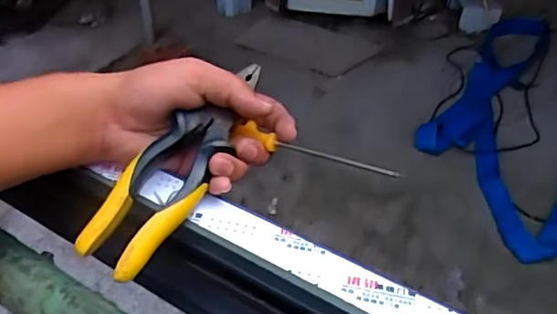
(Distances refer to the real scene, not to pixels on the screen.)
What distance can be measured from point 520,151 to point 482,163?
20.0cm

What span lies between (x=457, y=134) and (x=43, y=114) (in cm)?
203.2

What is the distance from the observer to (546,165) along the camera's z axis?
6.915 ft

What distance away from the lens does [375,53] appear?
8.703 feet

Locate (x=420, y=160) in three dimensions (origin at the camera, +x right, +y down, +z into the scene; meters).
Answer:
(0.543, 0.012, 2.088)

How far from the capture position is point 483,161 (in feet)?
6.91

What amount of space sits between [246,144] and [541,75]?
2.49 metres

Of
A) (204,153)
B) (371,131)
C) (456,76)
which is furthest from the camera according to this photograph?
(456,76)

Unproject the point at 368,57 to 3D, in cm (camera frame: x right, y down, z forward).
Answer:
(43.4, -47.8, 263.5)

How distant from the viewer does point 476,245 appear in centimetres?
194.1

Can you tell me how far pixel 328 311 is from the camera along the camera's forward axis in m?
0.36

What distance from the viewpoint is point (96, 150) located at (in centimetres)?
42.2

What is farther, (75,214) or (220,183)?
(75,214)

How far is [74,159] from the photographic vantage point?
1.402 feet

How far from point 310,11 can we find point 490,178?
4.419 feet

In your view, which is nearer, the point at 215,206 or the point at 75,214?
the point at 215,206

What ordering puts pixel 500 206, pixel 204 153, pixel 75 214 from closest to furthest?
pixel 204 153 < pixel 75 214 < pixel 500 206

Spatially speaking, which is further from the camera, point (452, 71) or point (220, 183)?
point (452, 71)

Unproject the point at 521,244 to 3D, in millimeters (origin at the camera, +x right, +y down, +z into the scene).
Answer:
(842, 302, 1889)

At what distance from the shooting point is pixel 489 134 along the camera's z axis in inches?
86.60

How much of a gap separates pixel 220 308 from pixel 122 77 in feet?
0.63

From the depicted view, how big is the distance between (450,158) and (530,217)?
1.146 feet

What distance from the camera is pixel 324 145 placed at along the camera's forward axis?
2248 mm
